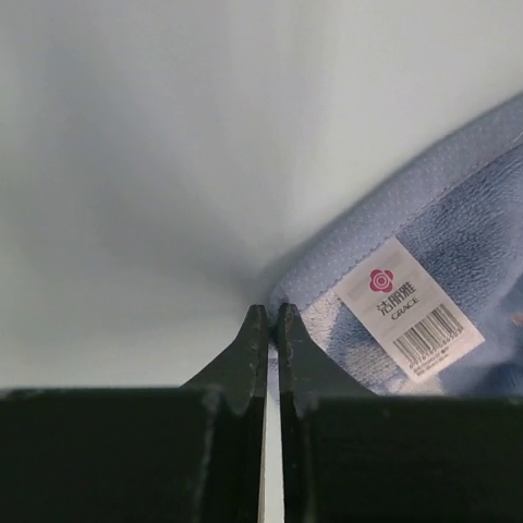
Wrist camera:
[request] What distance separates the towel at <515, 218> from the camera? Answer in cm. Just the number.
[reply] 16.3
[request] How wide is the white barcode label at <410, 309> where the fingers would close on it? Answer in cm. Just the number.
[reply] 3.3
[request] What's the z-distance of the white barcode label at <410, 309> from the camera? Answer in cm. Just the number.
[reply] 16.8
